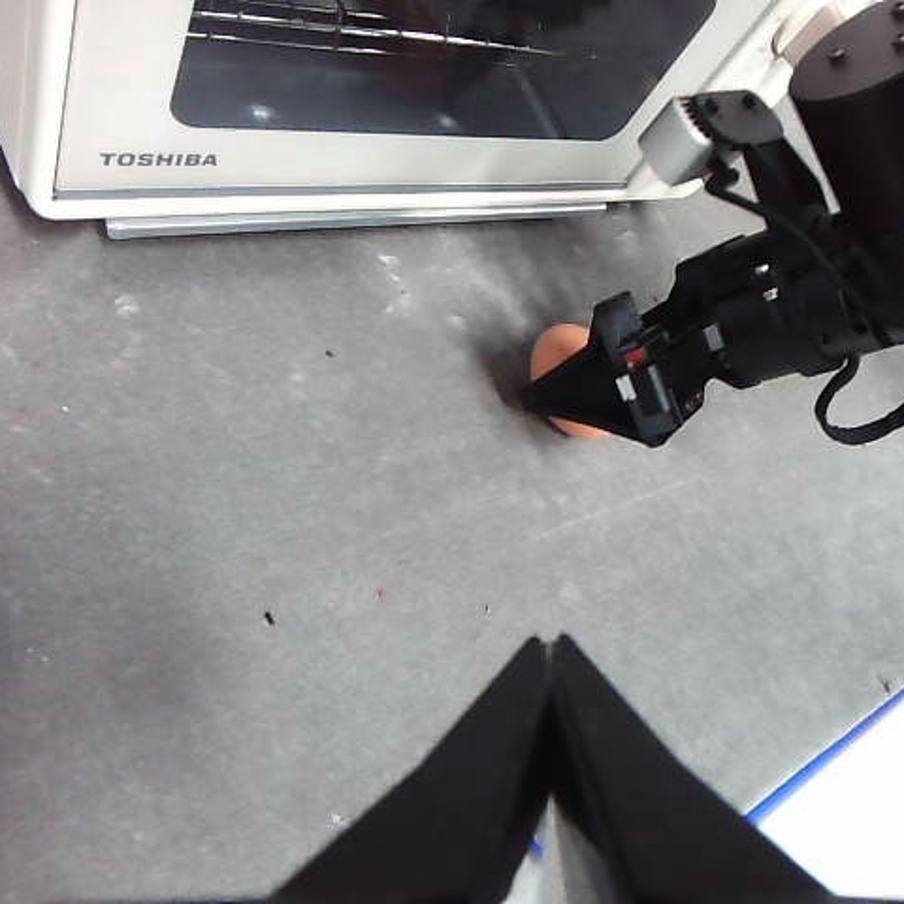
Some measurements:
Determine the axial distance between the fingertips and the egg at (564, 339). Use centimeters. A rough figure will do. About 30 centimeters
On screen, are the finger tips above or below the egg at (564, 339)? Below
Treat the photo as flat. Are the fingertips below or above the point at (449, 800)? Above
